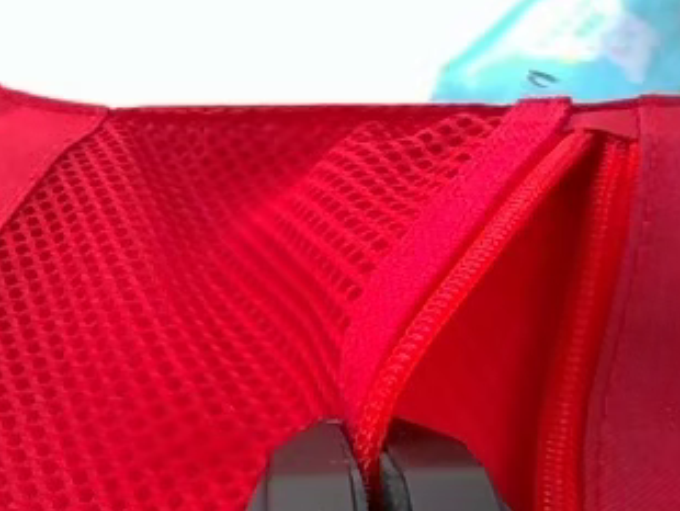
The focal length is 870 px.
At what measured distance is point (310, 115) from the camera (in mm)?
169

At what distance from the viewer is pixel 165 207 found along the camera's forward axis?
161mm

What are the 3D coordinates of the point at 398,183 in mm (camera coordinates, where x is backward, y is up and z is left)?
(-144, 11, -9)

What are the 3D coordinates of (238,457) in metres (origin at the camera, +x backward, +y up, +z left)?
(-0.115, -0.028, 0.014)

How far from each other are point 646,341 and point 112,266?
0.287ft

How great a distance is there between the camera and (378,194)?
0.14 metres

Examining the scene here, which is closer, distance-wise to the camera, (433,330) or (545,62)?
(433,330)

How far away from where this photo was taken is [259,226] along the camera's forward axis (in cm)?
15.1

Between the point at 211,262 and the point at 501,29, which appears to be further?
the point at 501,29

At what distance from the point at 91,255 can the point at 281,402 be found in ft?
0.18

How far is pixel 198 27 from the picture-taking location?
0.27 meters

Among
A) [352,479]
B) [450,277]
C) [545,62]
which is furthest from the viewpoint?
[545,62]

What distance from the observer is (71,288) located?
148mm

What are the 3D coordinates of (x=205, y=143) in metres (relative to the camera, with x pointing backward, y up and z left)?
(-0.171, 0.022, 0.027)

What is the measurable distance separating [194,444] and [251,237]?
0.142ft

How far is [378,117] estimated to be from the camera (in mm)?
162

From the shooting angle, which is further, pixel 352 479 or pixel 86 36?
pixel 86 36

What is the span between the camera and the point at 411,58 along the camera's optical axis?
252 millimetres

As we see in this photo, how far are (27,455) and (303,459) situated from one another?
0.201ft

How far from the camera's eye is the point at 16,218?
16.5 centimetres

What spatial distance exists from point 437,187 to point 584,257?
27 millimetres

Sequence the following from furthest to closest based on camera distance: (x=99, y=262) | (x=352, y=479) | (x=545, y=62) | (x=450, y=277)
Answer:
(x=545, y=62), (x=99, y=262), (x=450, y=277), (x=352, y=479)

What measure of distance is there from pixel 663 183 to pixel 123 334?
0.09 m
